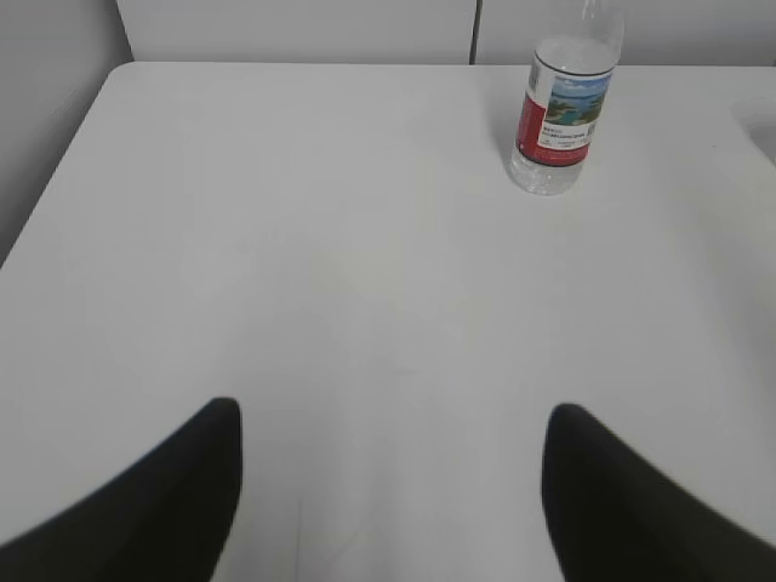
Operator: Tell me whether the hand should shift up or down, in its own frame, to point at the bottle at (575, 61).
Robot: up
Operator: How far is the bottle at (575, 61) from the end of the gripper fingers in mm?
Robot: 424 mm
